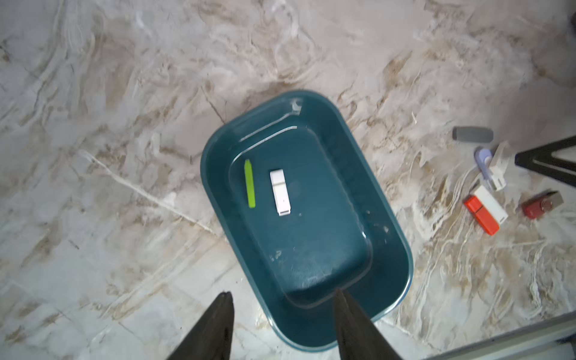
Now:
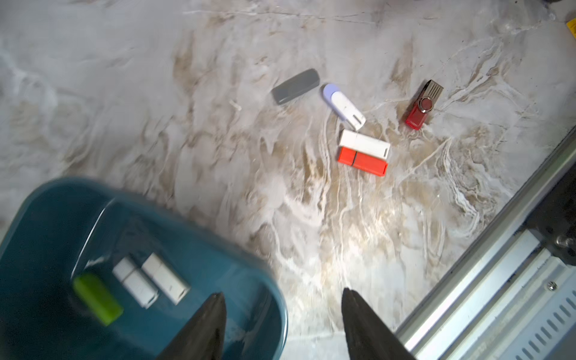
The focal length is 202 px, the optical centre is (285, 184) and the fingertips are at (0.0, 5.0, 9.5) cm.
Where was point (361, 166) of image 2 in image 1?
[480, 218]
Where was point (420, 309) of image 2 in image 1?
[465, 349]
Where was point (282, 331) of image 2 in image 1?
[403, 292]
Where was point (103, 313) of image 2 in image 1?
[250, 198]
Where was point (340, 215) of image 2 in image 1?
[445, 242]
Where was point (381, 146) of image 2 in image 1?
[501, 213]
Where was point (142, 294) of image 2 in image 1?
[282, 204]
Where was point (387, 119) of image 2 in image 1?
[511, 197]
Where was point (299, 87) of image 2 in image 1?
[473, 136]
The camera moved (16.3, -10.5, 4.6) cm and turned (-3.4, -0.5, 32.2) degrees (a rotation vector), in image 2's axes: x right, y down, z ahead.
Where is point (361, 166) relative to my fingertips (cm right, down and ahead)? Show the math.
Match in image 1: (480, 218)
Lens distortion: small
With the camera's turn undone = (480, 218) rotated by (3.4, 0.5, -32.2) degrees = (470, 96)
Shift in x = 470 - 361 = 109 px
Pixels from centre = 470 - 285 = 185 px
Depth = (focal length * move right - pixels from centre * move ahead) / shift = (202 * 16.3 - 185 * 4.6) / 109 = (3292.6 - 851) / 109 = 2441.6 / 109 = 22.4 cm
Right of the camera: about 8.4 cm
Down from the camera: about -1.8 cm
From the fingertips = (right, down, depth) - fingertips = (8.4, -1.8, 22.4) - (0.0, 5.0, 9.5) = (8.4, -6.8, 12.9) cm
If I closed now, would that point be between the fingertips? no
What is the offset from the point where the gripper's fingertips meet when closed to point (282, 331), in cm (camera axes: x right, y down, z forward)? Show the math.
Match in image 1: (403, 292)
Lens distortion: small
With the camera's turn undone = (403, 292) rotated by (3.4, 0.5, -32.2) degrees = (439, 200)
Shift in x = 439 - 282 = 157 px
Pixels from centre = 439 - 285 = 154 px
Depth = (focal length * move right - pixels from centre * move ahead) / shift = (202 * 16.3 - 154 * 4.6) / 157 = (3292.6 - 708.4) / 157 = 2584.2 / 157 = 16.5 cm
Right of the camera: about -0.3 cm
Down from the camera: about 11.3 cm
From the fingertips = (right, down, depth) - fingertips = (-0.3, 11.3, 16.5) - (0.0, 5.0, 9.5) = (-0.3, 6.3, 7.0) cm
If I closed now, would that point be between the fingertips? no
